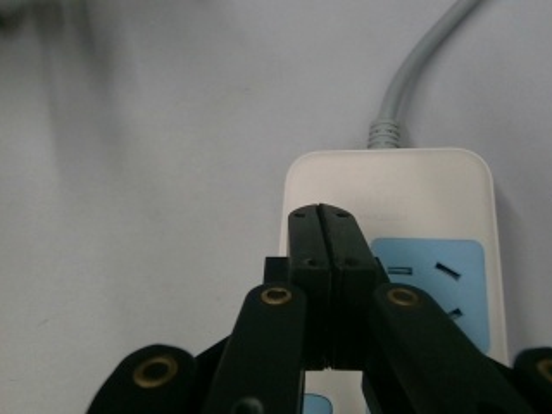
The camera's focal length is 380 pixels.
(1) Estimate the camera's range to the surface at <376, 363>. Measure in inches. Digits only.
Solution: 2.6
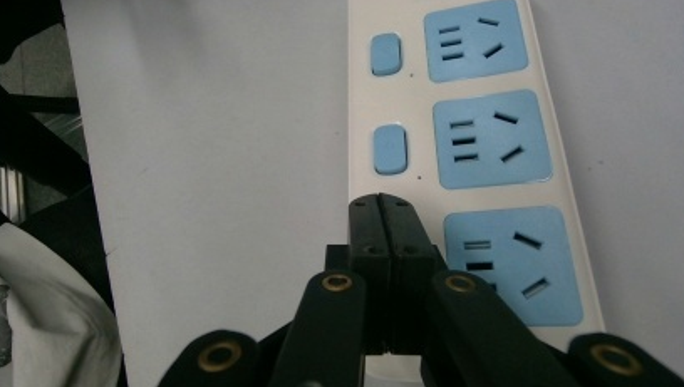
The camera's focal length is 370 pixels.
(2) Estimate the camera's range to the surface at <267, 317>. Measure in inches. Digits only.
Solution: 6.0
